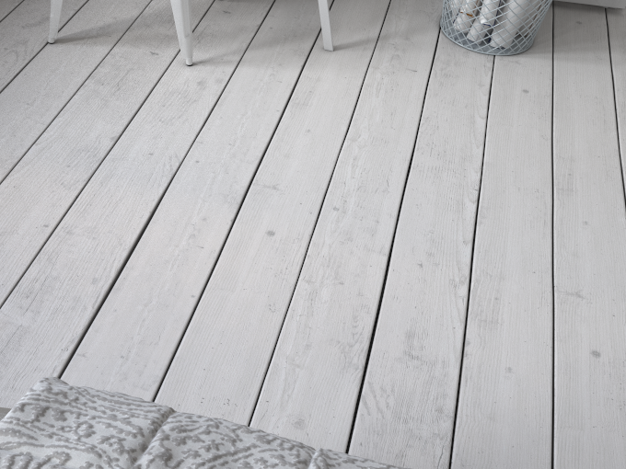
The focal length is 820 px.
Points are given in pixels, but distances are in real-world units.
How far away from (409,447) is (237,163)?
807 millimetres

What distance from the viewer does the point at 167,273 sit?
1.65 m

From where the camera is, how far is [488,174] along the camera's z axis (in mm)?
1990

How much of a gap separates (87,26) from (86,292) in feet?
3.36

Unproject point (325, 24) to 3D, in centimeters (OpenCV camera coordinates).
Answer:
(4, -59, 228)

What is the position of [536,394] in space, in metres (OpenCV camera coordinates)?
(0.41, 0.30, 1.53)

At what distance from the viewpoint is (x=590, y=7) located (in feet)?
8.84

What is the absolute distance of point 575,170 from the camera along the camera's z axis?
2.04m

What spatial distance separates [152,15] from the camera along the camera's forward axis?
2379 mm

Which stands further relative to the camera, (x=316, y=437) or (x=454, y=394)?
(x=454, y=394)

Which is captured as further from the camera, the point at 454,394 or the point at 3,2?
the point at 3,2

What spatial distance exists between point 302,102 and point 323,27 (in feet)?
0.96

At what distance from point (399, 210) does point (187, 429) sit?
121 centimetres

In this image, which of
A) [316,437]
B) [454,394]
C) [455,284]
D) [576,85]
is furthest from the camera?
[576,85]

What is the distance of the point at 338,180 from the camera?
6.29 ft

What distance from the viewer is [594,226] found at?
189 centimetres

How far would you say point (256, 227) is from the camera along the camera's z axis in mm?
1775

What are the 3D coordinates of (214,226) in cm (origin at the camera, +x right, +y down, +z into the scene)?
(-21, -2, 176)

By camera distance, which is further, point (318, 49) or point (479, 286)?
point (318, 49)

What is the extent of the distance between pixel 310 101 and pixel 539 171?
0.61 meters

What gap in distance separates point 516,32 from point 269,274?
126 cm

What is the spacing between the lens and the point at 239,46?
2.30 meters

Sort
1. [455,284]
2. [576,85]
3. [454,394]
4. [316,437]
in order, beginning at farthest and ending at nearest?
[576,85], [455,284], [454,394], [316,437]
